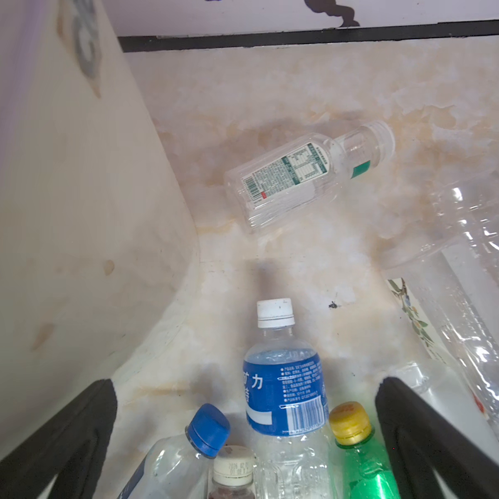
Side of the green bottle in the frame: right.
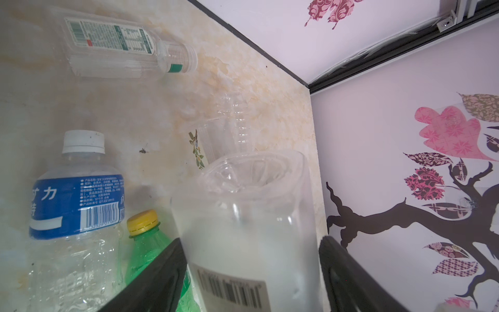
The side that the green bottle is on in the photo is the left.
